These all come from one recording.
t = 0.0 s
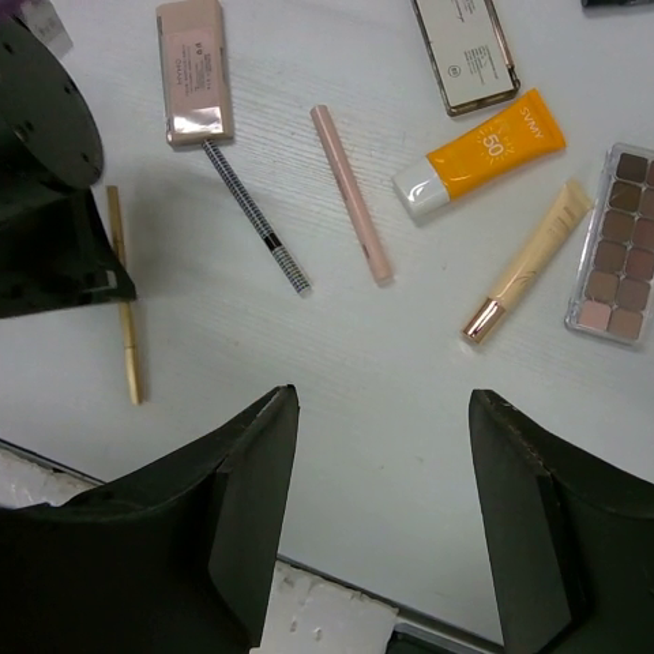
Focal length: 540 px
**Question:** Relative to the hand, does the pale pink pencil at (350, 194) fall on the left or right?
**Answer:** Left

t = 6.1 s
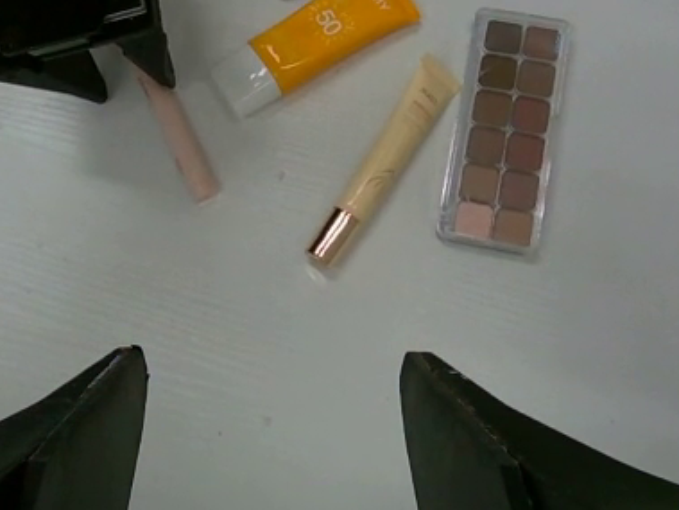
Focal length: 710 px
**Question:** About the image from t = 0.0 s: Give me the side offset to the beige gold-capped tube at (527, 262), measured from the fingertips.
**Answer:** Right by 9.3 cm

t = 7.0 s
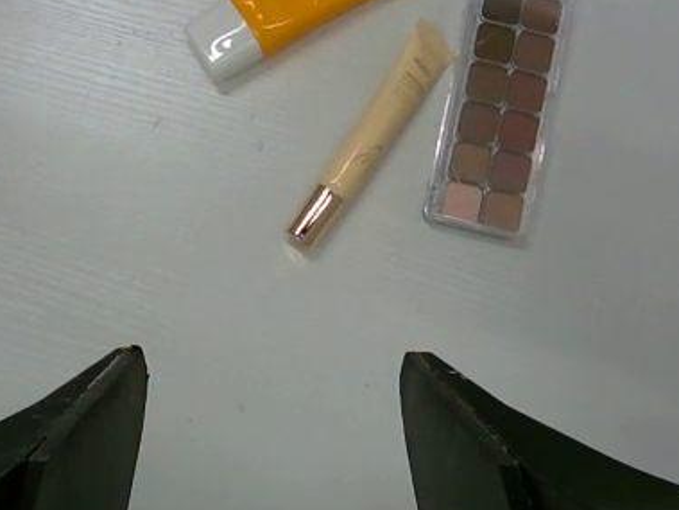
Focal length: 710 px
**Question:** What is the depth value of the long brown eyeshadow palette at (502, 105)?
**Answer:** Approx. 35.3 cm

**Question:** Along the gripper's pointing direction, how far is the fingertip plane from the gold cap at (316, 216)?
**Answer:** Approx. 16.0 cm

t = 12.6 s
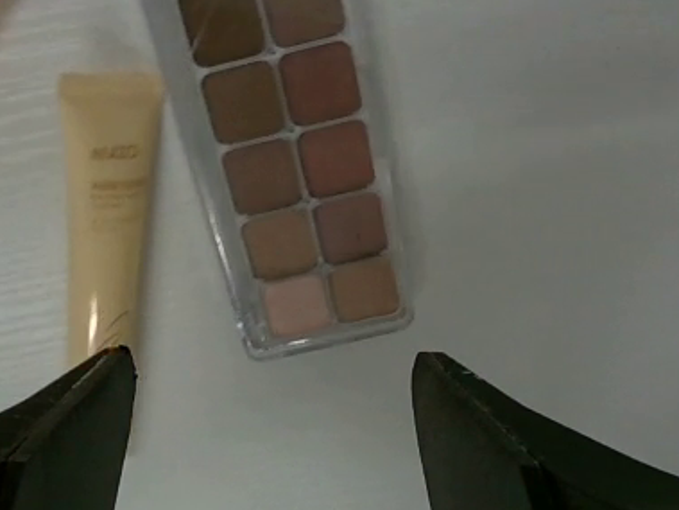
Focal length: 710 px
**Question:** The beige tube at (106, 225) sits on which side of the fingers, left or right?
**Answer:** Left

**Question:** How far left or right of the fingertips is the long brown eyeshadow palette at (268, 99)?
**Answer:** Left by 0.1 cm

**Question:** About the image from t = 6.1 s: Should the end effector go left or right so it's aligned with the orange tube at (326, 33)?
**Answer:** Right

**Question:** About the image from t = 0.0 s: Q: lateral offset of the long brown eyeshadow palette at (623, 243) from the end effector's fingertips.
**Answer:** Right by 15.9 cm

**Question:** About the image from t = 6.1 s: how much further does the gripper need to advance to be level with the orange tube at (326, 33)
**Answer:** Approx. 25.9 cm

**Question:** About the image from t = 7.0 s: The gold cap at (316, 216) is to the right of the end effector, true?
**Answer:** Yes

